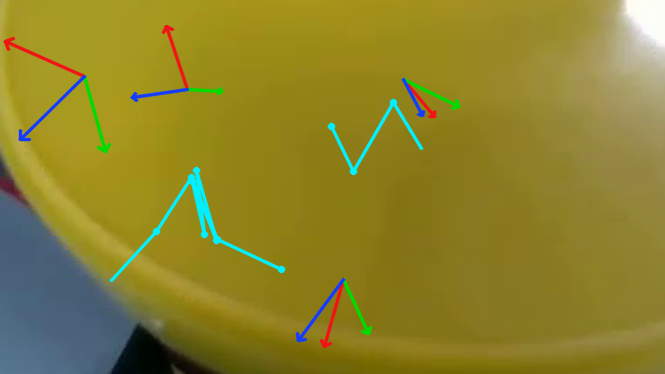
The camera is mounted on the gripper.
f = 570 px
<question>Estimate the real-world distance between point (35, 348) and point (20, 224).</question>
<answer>30.3 cm</answer>
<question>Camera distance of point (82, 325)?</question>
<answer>118.4 cm</answer>
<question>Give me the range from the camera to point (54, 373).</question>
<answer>114.7 cm</answer>
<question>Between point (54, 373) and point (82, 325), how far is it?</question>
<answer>10.9 cm</answer>
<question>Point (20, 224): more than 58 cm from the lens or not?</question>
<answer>Yes</answer>
